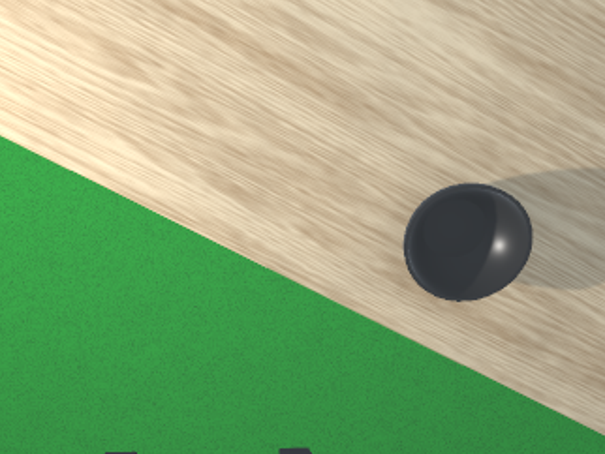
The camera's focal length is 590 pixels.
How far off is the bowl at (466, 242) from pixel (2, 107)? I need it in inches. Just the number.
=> 14.3
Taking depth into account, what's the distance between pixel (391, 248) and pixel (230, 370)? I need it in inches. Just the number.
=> 46.5
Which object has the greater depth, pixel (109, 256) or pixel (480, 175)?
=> pixel (109, 256)
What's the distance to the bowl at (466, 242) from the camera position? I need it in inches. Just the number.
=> 18.6
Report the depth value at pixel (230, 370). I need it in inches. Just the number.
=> 61.8
